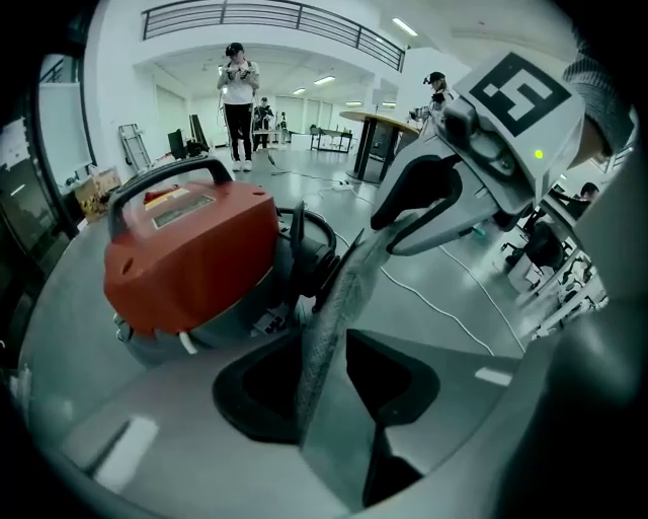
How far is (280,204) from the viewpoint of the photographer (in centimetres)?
103.3

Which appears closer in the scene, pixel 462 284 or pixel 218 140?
pixel 462 284

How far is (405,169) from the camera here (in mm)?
125

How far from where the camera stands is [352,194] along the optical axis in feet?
4.408

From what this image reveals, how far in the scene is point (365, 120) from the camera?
1407 mm

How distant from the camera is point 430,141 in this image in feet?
0.351

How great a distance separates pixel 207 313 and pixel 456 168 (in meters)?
0.237

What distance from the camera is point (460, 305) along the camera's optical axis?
1.884 ft

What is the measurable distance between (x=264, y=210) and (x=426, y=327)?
65.6cm

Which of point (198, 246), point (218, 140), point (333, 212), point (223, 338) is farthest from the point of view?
point (218, 140)

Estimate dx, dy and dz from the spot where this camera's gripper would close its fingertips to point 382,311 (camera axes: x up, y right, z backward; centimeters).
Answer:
(-15.1, 20.9, -42.1)

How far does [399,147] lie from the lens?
3.006 metres

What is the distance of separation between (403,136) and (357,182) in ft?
9.296

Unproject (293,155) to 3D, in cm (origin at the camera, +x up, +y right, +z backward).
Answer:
(192.6, -58.2, -256.5)

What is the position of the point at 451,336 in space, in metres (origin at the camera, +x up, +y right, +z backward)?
(-0.317, 0.509, -0.466)

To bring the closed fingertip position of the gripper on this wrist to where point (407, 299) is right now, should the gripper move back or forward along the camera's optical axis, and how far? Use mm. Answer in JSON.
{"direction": "forward", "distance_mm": 470}

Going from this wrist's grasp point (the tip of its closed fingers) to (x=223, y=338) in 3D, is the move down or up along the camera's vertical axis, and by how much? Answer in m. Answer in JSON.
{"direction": "down", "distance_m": 0.023}

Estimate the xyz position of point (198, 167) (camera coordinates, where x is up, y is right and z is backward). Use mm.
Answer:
(94, -131, -120)

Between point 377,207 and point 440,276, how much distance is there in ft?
2.686

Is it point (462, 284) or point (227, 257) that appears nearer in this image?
point (227, 257)

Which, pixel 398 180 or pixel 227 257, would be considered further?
pixel 398 180

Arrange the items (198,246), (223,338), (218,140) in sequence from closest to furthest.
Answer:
(198,246) → (223,338) → (218,140)

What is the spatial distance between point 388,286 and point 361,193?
1.095m

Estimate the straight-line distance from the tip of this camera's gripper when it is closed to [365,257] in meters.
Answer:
0.061

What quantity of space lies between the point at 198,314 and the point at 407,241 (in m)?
0.176

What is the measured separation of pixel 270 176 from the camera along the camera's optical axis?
148.8cm

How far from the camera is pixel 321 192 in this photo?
128.2cm
